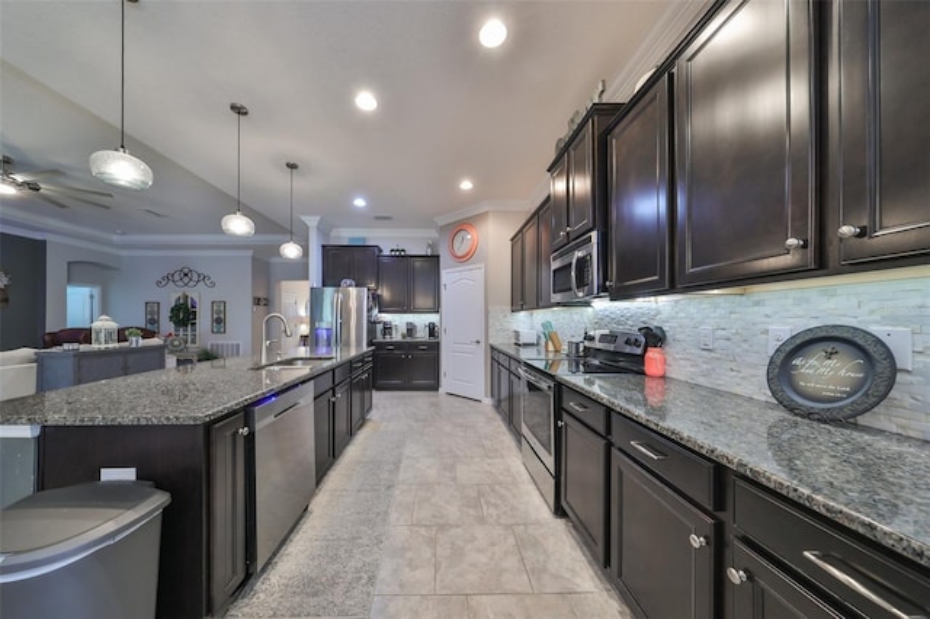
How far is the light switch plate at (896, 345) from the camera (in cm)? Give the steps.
Opposite edges: (899, 327), (899, 370)
Real size ~ 12.6 cm
Size in the image = 370 - 327 = 43 px
Focal length ~ 320 px
Depth = focal length * real size / size in the image = 320 * 12.6 / 43 = 93.8 cm
